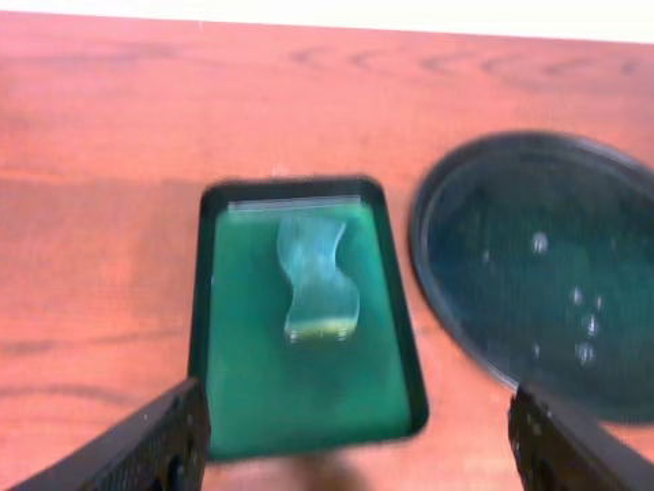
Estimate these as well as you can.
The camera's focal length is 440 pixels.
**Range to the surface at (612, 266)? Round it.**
46cm.

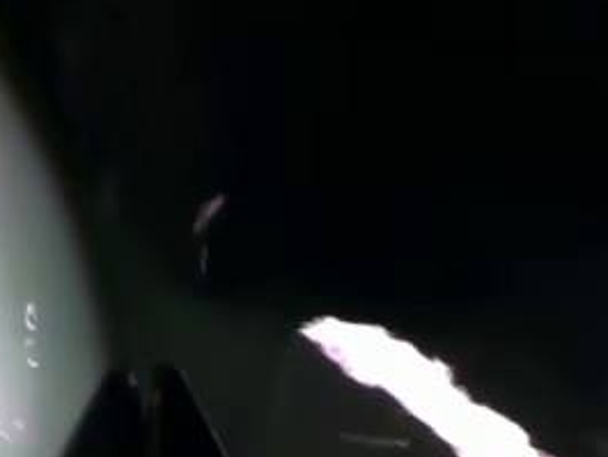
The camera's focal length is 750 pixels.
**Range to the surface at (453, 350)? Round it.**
11cm.

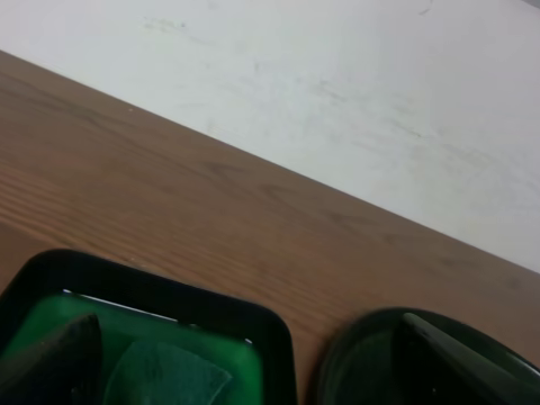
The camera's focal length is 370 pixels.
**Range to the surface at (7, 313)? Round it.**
21cm.

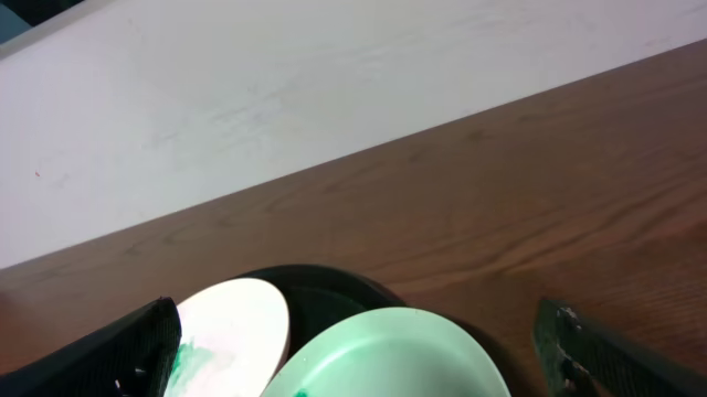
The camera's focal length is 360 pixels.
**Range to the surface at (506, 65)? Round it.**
53cm.

